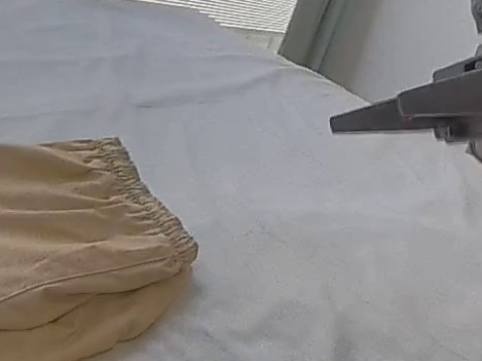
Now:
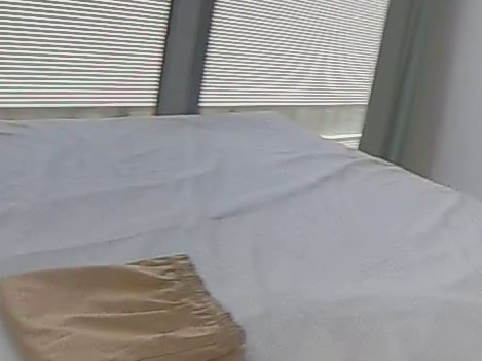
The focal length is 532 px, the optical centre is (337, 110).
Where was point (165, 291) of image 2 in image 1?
[90, 184]
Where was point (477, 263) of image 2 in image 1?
[434, 189]
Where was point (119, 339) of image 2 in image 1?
[26, 249]
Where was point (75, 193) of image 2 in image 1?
out of view
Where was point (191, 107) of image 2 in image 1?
out of view
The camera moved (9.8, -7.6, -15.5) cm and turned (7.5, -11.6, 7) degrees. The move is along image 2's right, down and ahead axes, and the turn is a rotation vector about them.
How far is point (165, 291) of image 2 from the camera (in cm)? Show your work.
Match in image 1: (90, 184)
Lens distortion: too large to triangulate
Depth ≈ 61.8 cm
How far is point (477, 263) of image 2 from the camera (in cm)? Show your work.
Match in image 1: (434, 189)
Lens distortion: too large to triangulate
Depth ≈ 99.1 cm
